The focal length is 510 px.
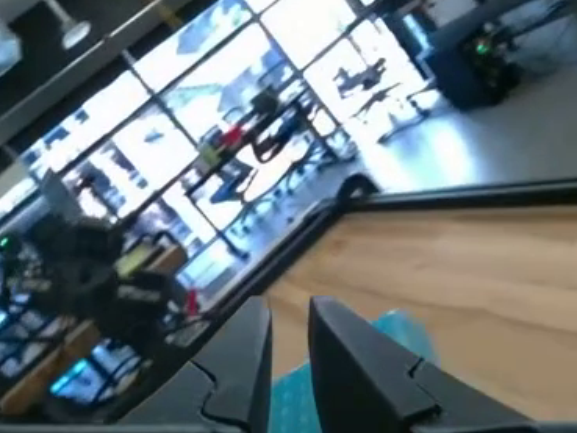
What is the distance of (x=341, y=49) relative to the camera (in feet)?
13.145

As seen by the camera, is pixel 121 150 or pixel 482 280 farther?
pixel 121 150

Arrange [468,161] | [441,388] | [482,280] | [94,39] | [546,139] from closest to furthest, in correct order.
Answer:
[441,388] < [482,280] < [546,139] < [468,161] < [94,39]

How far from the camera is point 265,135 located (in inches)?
152.44

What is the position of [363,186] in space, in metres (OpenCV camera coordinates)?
(0.118, -0.047, 0.829)

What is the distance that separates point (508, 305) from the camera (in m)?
0.395

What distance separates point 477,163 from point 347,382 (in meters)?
2.765

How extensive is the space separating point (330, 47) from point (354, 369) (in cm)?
413.0

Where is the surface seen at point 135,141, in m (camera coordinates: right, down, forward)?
(-1.126, -0.548, 3.681)

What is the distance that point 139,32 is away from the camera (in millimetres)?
3708

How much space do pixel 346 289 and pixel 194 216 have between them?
10.646 ft

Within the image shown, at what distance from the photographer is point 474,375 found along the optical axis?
35.6 centimetres

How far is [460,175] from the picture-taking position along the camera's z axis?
8.739ft

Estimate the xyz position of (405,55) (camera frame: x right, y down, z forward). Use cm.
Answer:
(88.8, -122.9, 402.4)

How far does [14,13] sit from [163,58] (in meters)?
1.033

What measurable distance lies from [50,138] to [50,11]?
0.901m

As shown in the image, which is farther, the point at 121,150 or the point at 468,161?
the point at 121,150

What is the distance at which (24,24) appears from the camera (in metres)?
3.506

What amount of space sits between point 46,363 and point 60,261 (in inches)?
48.50

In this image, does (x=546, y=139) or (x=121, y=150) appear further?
(x=121, y=150)

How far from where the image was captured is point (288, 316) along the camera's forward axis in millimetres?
642

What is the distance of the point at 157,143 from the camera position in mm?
3718

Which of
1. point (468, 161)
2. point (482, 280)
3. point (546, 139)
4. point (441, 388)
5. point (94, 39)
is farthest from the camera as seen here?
point (94, 39)
